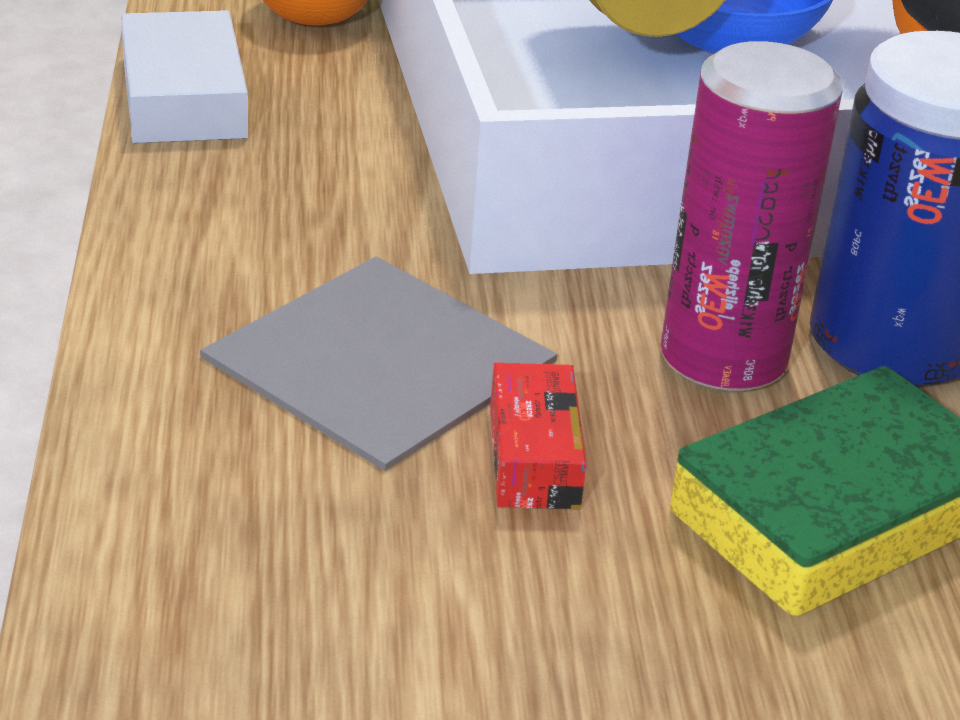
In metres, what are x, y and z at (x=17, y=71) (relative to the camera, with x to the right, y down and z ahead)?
(-0.596, -0.372, 2.362)

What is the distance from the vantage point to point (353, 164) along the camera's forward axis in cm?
87.4

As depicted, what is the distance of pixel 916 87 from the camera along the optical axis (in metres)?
0.685

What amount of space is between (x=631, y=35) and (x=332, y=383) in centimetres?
36.5

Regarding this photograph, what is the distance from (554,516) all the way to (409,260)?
17.9 cm

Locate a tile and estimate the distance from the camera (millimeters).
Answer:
(375, 360), 738 millimeters

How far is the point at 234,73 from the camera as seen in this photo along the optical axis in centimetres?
88.6

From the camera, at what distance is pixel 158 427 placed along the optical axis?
700 millimetres

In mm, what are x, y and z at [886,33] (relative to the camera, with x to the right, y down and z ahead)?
(228, -183, 1027)

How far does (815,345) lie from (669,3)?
21.9 cm

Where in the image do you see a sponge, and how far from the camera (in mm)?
(826,488), 648 mm

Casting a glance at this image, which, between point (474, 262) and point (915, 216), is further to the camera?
point (474, 262)

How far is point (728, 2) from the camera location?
40.61 inches

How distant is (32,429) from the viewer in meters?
1.763

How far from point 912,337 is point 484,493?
0.188m

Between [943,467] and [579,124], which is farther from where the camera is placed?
[579,124]

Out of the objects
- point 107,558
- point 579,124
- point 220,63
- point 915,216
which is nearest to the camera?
point 107,558

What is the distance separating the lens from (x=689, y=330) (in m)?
0.729

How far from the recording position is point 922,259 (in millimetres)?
711
